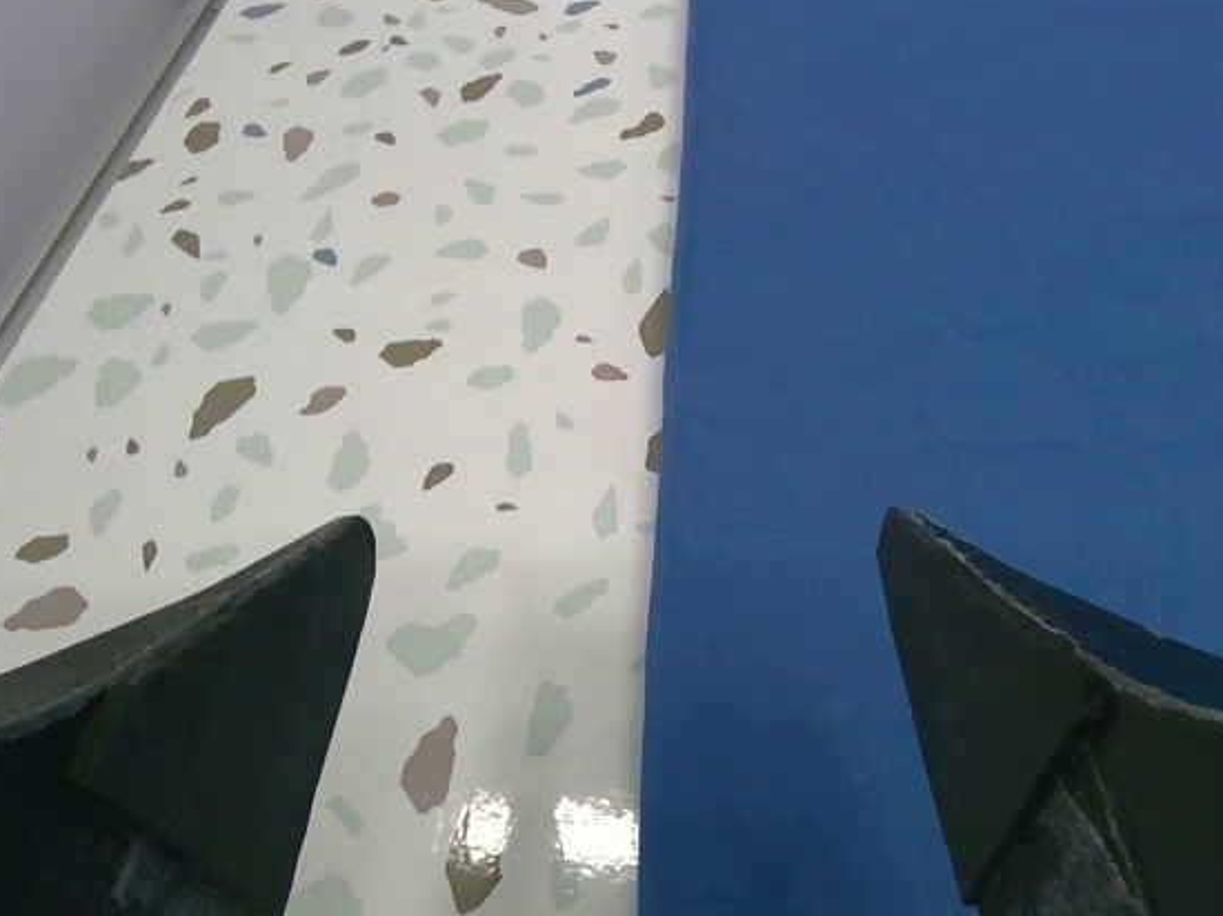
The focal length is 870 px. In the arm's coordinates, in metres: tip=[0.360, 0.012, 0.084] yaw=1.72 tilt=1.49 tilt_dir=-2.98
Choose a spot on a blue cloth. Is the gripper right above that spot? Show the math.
Blue cloth: pixel (1026, 265)
Spot straight below the gripper: (666, 673)
Error right in the image ≈ 0.112 m
Error up in the image ≈ 0.123 m
Image right, in the arm's axes = (cos(yaw), sin(yaw)) = (cos(1.72), sin(1.72)) = (-0.149, 0.989)
Image up, in the arm's axes = (-sin(yaw), cos(yaw)) = (-0.989, -0.149)
Move = error right × image right + error up × image up = 0.112 × (-0.149, 0.989) + 0.123 × (-0.989, -0.149) = (-0.138, 0.092) m
Goal = tip + move = (0.360, 0.012) + (-0.138, 0.092) = (0.222, 0.104) m
Length of the move = √((-0.138)² + 0.092²) = 0.166 m
Lined up (within 0.02 m)? 0.166 ≥ 0.02, so no
